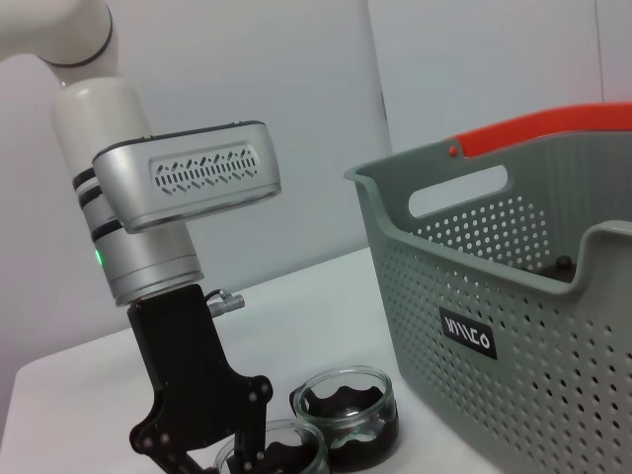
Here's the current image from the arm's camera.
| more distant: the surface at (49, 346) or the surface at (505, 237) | The surface at (49, 346). |
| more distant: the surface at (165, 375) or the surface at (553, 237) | The surface at (553, 237). |
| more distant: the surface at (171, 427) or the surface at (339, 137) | The surface at (339, 137). |
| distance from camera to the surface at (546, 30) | 60.7 cm. |
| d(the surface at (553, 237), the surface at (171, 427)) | 41.9 cm. |
